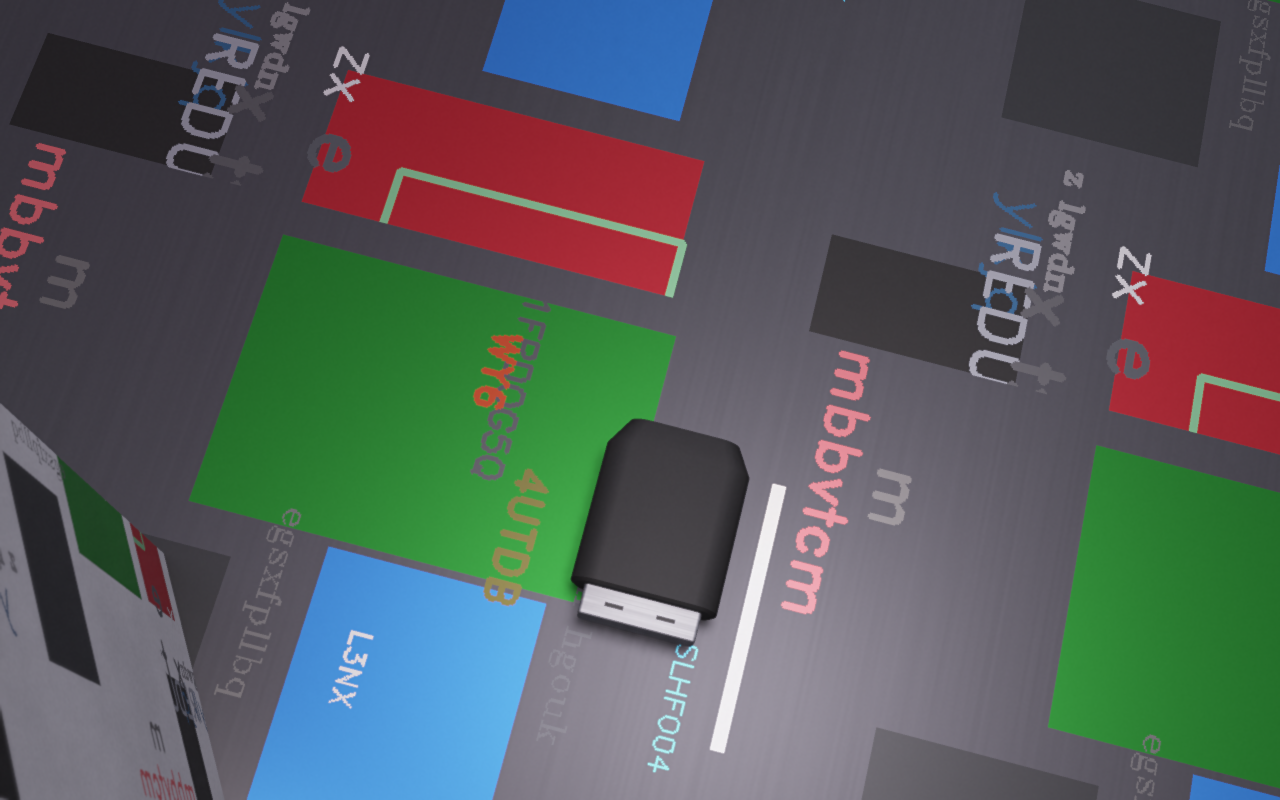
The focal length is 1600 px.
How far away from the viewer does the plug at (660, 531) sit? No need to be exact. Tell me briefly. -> That's 331 mm.
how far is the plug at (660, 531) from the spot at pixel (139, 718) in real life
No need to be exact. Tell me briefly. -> Roughly 112 mm in a straight line.
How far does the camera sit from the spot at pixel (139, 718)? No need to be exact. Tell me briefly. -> Estimated at 266 mm.
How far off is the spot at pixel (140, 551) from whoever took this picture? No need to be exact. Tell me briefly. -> Roughly 311 mm.
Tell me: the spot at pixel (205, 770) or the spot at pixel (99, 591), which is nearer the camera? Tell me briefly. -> Looks like the spot at pixel (99, 591).
